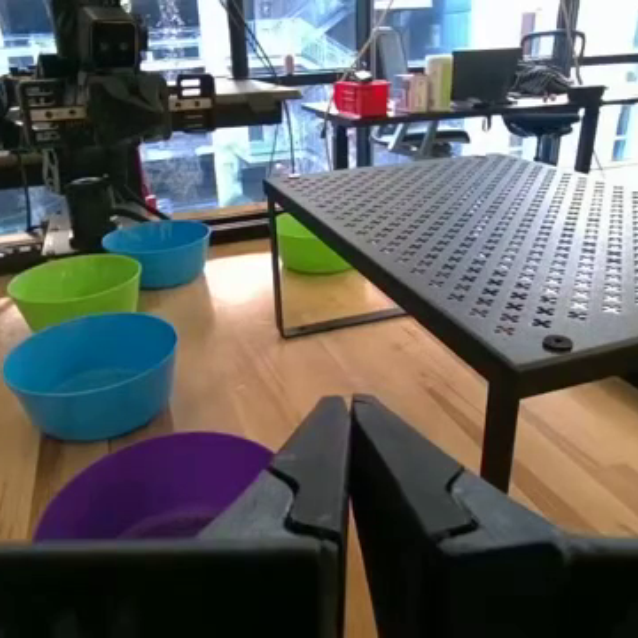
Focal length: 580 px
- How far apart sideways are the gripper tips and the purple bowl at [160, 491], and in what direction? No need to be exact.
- 3 in to the left
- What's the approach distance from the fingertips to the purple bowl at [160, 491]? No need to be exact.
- 6 in
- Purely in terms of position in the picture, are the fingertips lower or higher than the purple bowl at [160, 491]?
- higher
